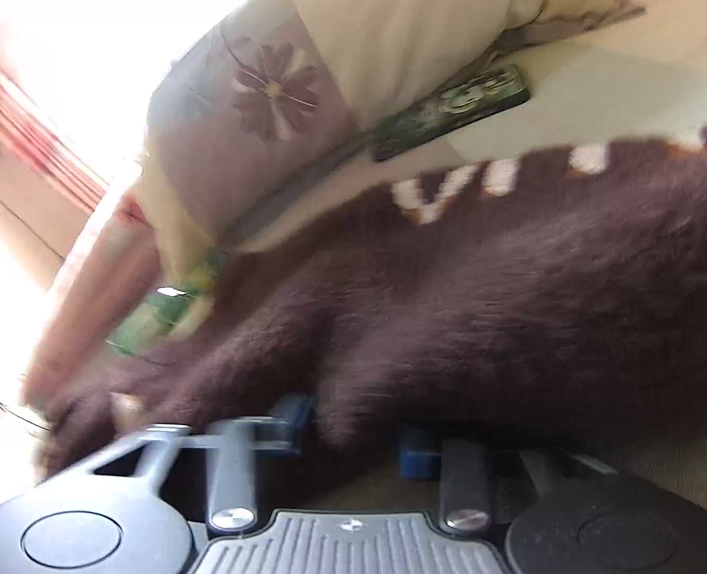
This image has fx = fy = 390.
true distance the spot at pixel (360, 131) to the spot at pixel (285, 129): 8.2 centimeters.
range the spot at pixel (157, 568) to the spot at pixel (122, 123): 273.5 centimeters.
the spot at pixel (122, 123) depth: 207.4 centimeters.
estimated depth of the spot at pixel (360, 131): 40.7 centimeters.
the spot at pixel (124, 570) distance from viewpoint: 3.8 centimeters.
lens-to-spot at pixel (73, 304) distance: 84.5 centimeters.
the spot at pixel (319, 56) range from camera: 36.6 centimeters.
